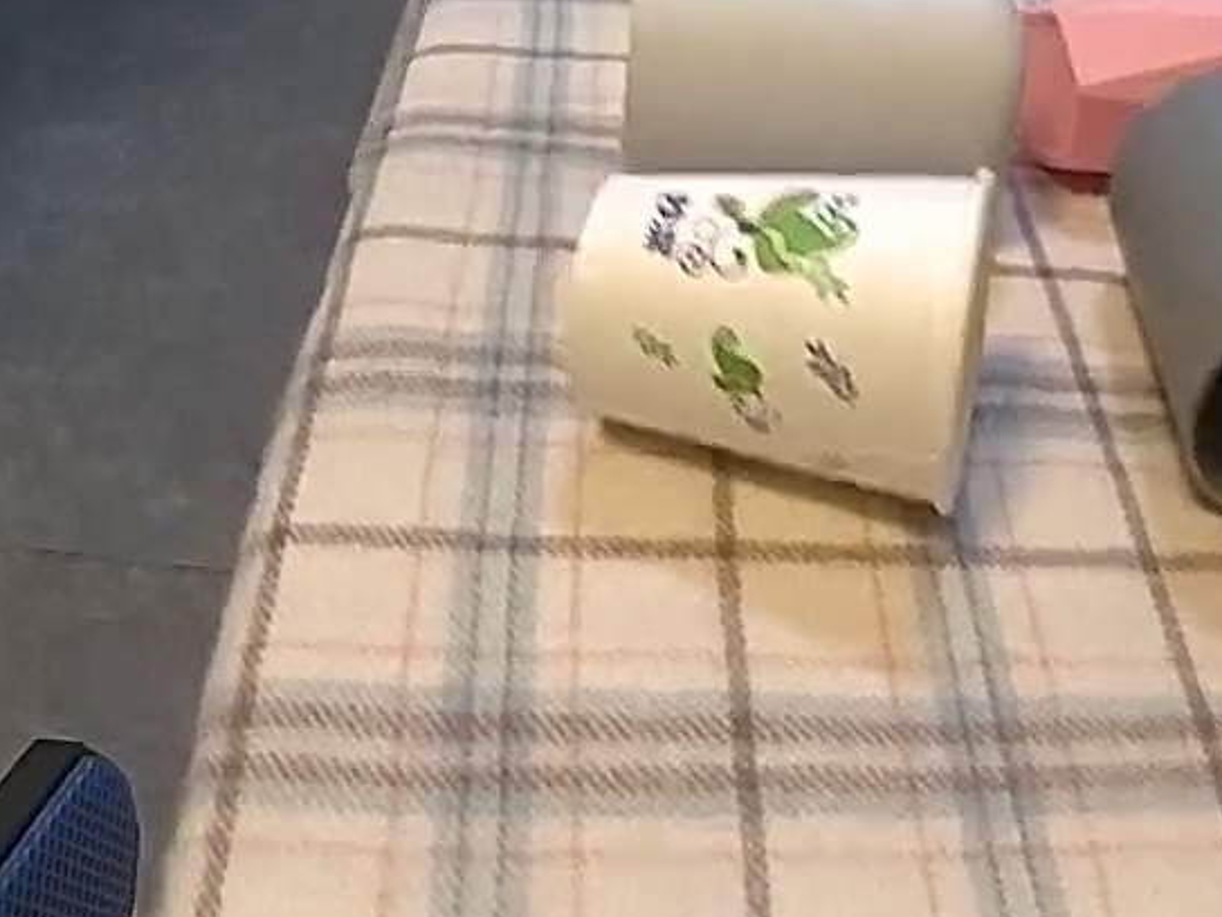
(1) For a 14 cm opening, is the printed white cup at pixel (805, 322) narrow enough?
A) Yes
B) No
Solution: A)
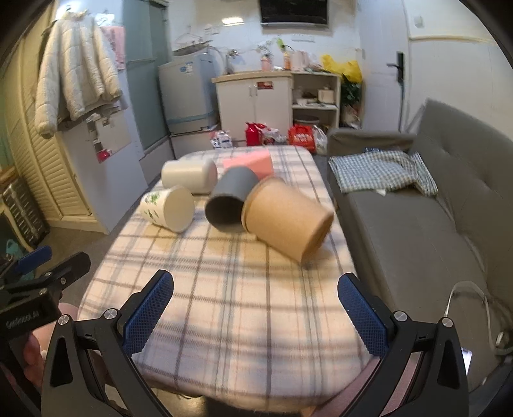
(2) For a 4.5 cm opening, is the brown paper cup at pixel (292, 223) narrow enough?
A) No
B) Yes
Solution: A)
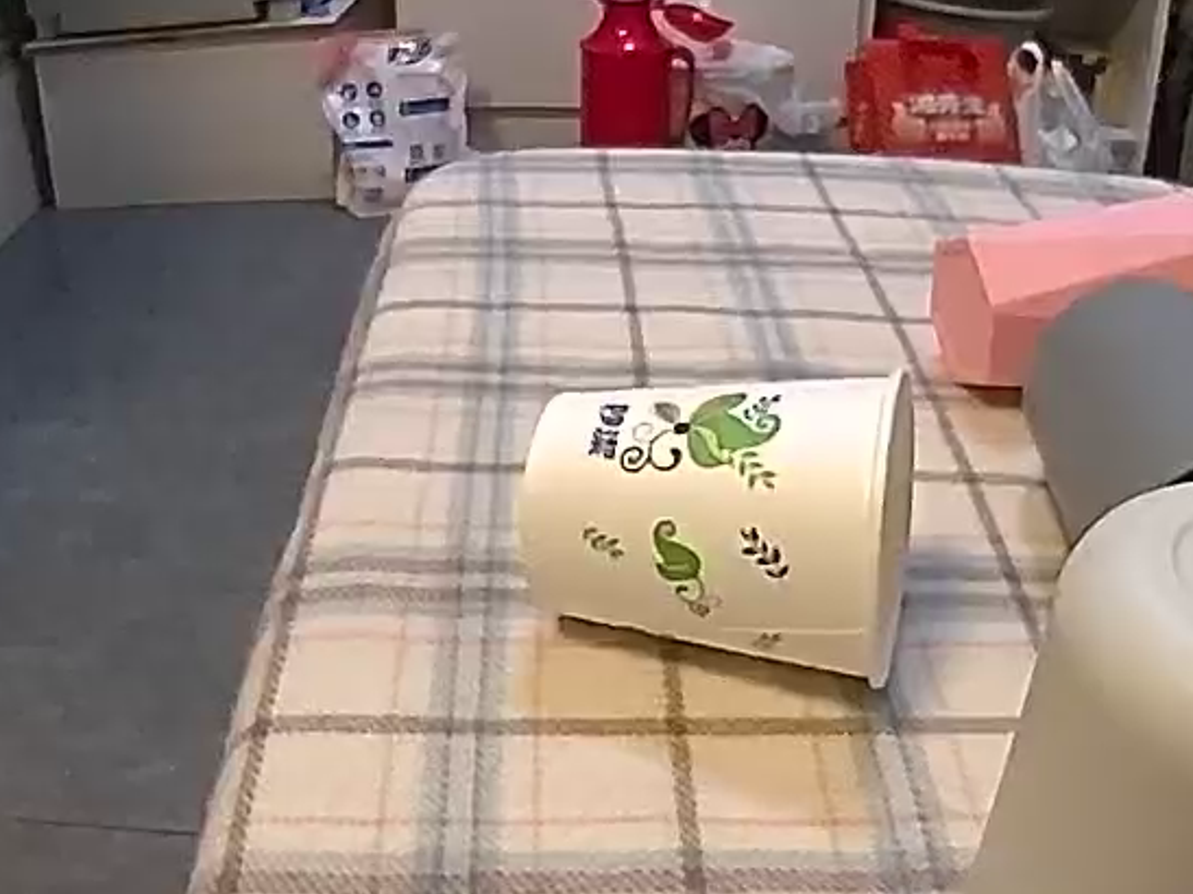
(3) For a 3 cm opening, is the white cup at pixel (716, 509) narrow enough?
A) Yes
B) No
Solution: B)
